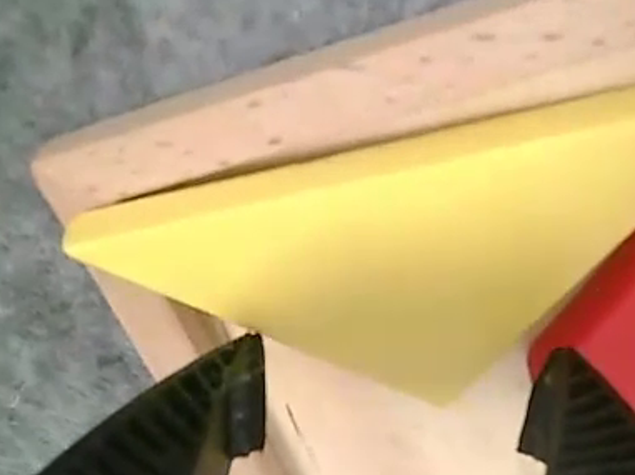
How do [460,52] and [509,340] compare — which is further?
[509,340]

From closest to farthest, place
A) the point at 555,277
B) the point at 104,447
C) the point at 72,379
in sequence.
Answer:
the point at 104,447 < the point at 555,277 < the point at 72,379

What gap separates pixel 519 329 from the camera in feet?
0.410

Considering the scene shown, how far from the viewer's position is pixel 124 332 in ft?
0.449

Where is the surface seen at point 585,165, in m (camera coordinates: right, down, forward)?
(0.037, -0.010, 0.104)

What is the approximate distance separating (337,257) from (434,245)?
15 mm

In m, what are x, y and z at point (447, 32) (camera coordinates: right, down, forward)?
(0.017, -0.027, 0.098)

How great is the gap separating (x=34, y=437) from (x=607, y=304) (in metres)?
0.113

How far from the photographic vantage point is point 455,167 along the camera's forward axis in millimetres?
104

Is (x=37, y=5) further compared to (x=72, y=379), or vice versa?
(x=72, y=379)

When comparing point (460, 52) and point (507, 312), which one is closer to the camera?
point (460, 52)

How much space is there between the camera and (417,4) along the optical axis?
0.102 meters

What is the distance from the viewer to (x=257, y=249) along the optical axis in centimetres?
11.2

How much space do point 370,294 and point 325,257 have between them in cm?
1.1

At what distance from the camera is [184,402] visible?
0.352 feet

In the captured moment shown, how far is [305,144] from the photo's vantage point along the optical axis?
0.108 meters

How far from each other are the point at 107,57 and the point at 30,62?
11 mm

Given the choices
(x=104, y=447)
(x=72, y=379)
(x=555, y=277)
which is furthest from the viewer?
(x=72, y=379)

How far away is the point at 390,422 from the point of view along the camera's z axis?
14.4 centimetres

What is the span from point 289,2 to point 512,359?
7.3cm

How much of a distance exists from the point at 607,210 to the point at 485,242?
0.018 metres

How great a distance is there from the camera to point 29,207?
12.3 centimetres

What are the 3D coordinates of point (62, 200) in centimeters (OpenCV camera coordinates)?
(-3.9, -0.6, 11.5)
